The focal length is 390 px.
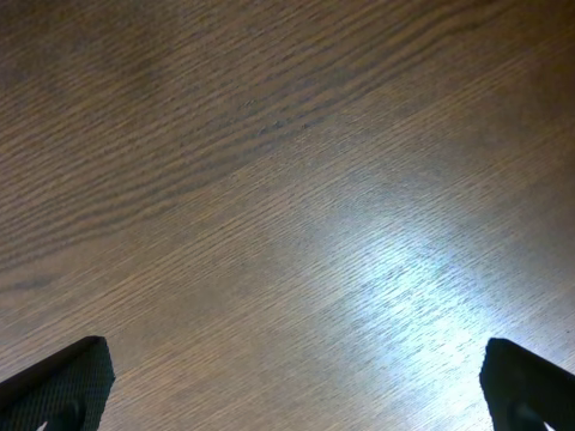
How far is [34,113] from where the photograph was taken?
7.21 inches

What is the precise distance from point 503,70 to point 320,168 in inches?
4.74

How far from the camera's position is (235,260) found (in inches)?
8.74

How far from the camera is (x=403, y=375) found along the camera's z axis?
0.875 feet

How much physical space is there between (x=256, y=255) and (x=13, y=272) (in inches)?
4.98

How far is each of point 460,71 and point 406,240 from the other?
0.333ft

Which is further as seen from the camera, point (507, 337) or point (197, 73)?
point (507, 337)

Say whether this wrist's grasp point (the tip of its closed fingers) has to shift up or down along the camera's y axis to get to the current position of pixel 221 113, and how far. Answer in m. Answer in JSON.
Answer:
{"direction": "up", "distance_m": 0.087}

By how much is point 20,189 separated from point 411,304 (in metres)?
0.23

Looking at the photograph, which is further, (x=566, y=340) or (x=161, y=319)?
(x=566, y=340)

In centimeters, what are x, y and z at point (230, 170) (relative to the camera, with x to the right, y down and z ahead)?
(-3.0, -2.4, 20.7)

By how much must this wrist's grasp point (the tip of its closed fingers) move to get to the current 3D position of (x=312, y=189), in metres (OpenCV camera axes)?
(0.013, -0.049, 0.124)

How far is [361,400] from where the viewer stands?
0.27 meters

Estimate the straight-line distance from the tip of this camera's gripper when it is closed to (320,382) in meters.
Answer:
0.18

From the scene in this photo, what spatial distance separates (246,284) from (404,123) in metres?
0.13

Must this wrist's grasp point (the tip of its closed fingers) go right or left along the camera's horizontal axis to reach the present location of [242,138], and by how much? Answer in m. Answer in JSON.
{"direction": "left", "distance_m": 0.024}

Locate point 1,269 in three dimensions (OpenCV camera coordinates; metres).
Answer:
(-0.147, 0.028, 0.200)

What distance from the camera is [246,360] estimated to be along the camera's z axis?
0.790 feet

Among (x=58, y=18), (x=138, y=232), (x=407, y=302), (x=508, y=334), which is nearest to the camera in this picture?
(x=58, y=18)

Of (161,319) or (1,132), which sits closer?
(1,132)

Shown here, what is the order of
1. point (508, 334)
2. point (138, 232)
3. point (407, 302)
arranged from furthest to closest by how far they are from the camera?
point (508, 334) > point (407, 302) > point (138, 232)

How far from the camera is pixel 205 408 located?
0.25m

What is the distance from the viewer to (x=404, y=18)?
0.20 meters

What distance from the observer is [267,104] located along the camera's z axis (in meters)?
0.20

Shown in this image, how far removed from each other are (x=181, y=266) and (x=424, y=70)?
17.3 cm

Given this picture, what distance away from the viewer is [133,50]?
0.18m

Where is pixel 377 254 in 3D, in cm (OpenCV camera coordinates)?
(5.5, 2.4, 23.7)
